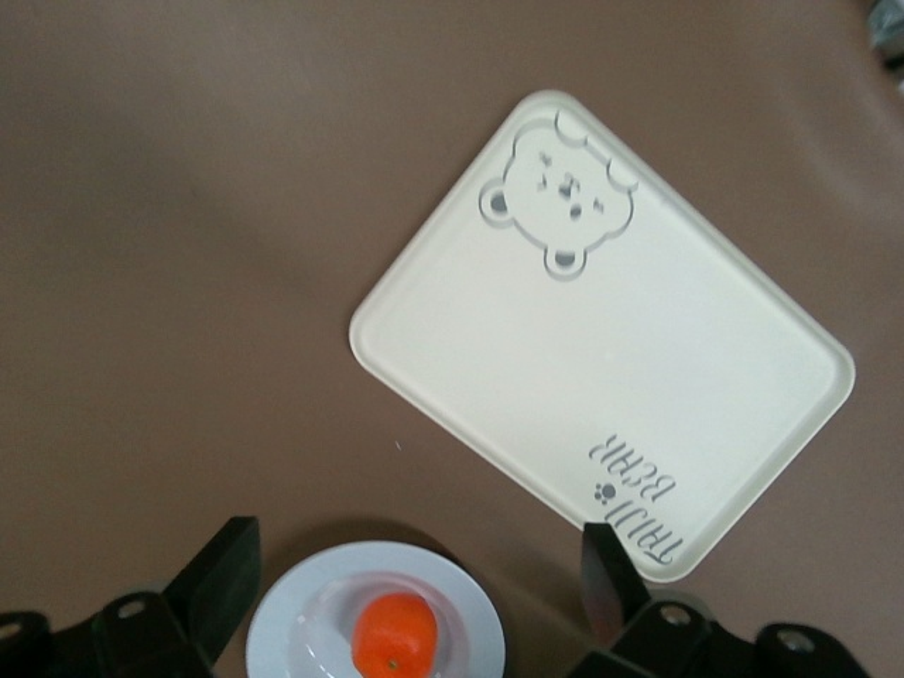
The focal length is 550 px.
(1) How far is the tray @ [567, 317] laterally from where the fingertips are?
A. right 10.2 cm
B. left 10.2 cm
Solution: A. right 10.2 cm
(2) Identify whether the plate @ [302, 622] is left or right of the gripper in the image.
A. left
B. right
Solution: A. left
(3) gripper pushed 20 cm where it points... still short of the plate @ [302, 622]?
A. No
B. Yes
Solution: B. Yes
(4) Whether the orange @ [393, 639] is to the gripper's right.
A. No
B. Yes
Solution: A. No
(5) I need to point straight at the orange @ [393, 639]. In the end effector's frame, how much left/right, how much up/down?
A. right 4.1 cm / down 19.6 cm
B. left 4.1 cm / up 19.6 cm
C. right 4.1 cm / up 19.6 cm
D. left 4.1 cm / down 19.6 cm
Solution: D. left 4.1 cm / down 19.6 cm
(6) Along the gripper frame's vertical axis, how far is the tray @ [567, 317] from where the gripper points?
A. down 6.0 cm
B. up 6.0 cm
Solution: B. up 6.0 cm
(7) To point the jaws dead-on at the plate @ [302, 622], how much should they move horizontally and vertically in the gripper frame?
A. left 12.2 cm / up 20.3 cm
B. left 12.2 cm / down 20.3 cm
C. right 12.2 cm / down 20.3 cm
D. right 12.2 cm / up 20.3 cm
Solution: B. left 12.2 cm / down 20.3 cm
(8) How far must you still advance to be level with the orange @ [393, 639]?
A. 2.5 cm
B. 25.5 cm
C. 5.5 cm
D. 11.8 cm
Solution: B. 25.5 cm
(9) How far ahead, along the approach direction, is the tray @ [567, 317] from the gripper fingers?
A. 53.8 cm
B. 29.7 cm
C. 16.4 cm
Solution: B. 29.7 cm
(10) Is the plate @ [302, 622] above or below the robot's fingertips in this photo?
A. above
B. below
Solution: B. below
